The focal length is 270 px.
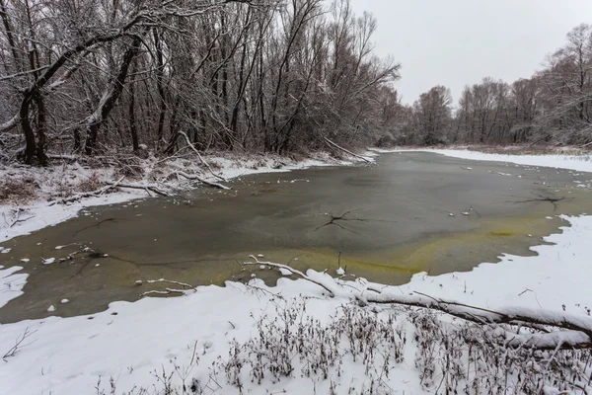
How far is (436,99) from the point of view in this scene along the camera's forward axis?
57.6 metres

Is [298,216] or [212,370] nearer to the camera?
[212,370]

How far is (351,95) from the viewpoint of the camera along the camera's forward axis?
73.6ft

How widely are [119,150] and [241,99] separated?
9483 mm

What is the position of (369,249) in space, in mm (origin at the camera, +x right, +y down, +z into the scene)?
(1393, 982, 5031)

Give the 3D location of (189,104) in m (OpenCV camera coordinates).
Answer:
(-4.13, -3.63, 10.34)

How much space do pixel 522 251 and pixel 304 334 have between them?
176 inches

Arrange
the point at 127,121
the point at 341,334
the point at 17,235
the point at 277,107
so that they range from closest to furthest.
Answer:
1. the point at 341,334
2. the point at 17,235
3. the point at 127,121
4. the point at 277,107

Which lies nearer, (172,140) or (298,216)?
(298,216)

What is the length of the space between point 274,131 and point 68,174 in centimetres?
1327

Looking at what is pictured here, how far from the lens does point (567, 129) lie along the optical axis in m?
27.2

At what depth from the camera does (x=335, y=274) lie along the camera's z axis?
4.12 m

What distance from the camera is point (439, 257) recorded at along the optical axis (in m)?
4.64

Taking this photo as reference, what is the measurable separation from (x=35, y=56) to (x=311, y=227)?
10860 millimetres

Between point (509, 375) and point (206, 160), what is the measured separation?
45.3ft

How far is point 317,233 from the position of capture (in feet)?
19.3

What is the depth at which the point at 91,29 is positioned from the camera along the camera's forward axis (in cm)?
661

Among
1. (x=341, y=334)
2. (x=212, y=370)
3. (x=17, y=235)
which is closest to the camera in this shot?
(x=212, y=370)

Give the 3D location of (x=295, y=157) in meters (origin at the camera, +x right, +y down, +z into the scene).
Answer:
(-0.04, -3.01, 20.00)

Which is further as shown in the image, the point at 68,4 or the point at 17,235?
the point at 68,4

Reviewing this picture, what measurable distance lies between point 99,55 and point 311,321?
1060cm

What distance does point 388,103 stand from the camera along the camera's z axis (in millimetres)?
48625

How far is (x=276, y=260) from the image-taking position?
4.57 metres
